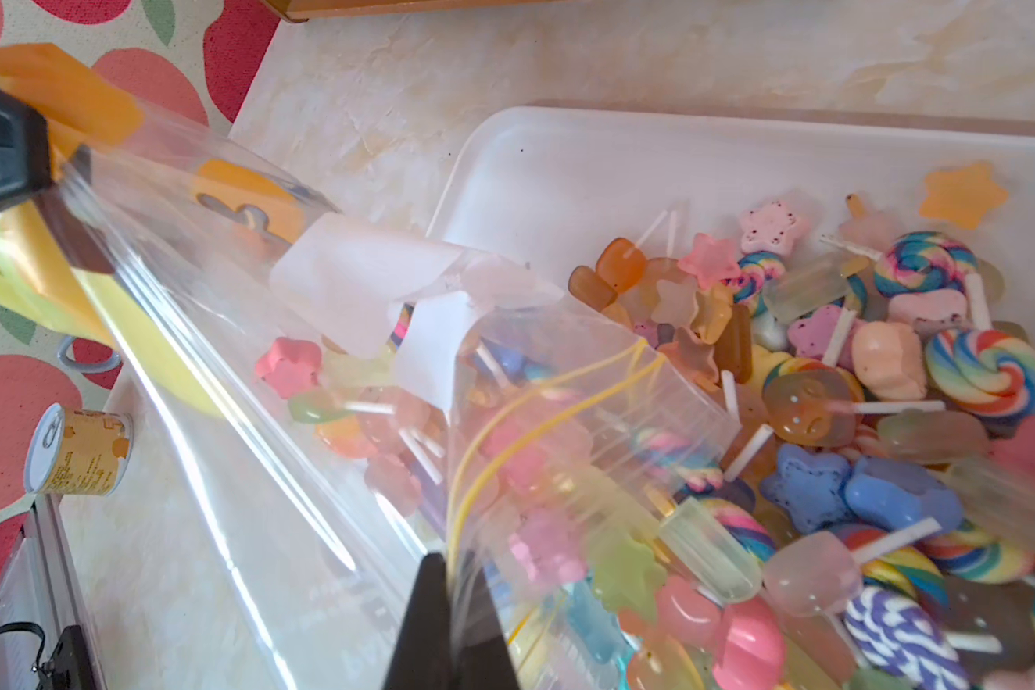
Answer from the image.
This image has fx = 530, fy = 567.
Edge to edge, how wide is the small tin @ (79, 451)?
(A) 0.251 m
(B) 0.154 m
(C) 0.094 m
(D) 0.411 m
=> C
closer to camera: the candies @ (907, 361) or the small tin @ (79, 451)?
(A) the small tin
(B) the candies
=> B
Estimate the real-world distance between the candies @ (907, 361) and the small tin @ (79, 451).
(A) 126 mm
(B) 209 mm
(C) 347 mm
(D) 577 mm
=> D
